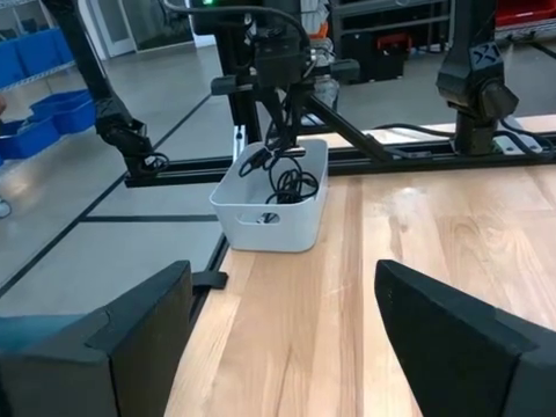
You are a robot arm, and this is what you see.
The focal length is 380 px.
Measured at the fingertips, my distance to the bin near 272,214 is 373 mm.
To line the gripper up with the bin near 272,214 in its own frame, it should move 24 mm to the right and 119 mm down.
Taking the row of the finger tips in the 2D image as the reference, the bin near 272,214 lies above it.
